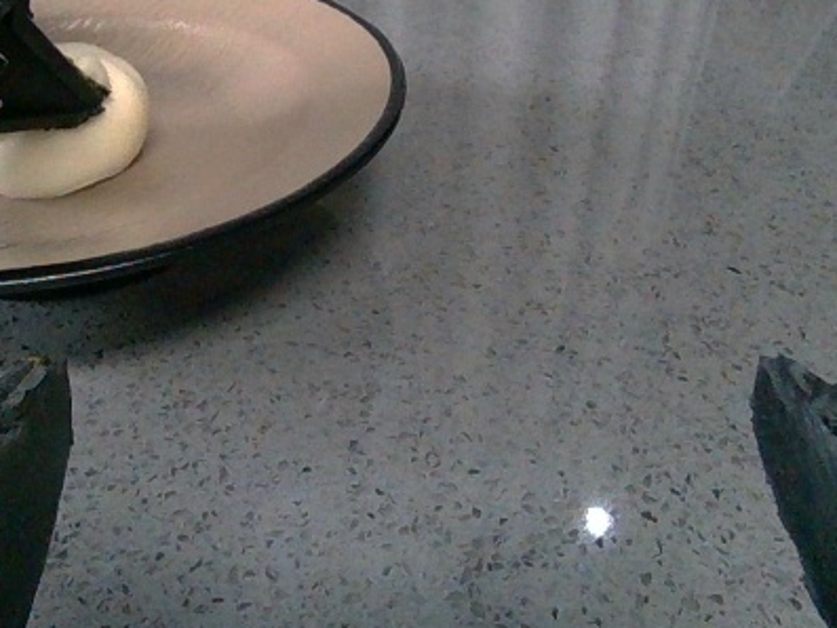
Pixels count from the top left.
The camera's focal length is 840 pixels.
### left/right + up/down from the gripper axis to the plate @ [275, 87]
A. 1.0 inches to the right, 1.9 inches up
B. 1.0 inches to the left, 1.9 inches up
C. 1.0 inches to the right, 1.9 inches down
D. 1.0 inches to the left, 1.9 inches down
D

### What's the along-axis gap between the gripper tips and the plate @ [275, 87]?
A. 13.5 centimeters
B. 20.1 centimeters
B

